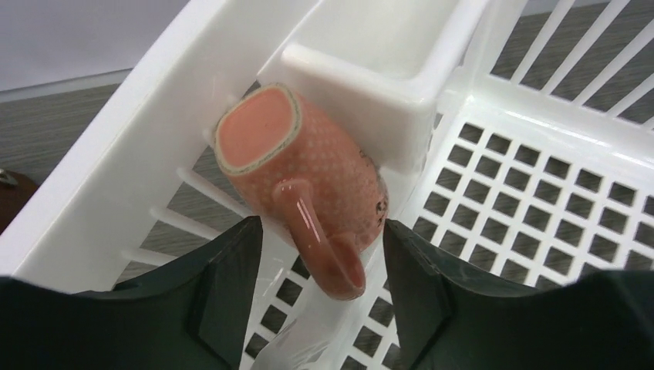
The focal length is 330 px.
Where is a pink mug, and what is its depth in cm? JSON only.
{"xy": [296, 166], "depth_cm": 13.5}
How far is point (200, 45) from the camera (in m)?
0.125
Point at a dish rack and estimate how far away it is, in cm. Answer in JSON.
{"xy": [518, 167], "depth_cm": 22.2}
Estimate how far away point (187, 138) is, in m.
0.136
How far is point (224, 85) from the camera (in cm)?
14.2
